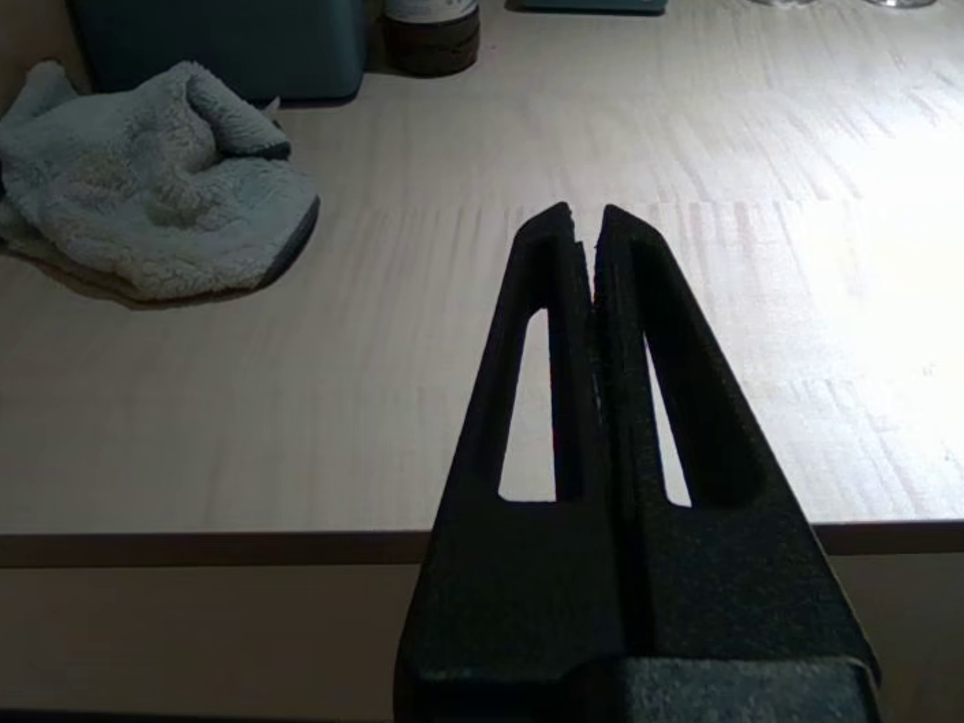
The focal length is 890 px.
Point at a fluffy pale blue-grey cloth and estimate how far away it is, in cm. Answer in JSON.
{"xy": [160, 202], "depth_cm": 43.0}
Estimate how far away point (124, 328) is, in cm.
39.7
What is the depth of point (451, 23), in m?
0.56
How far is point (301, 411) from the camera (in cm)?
35.5
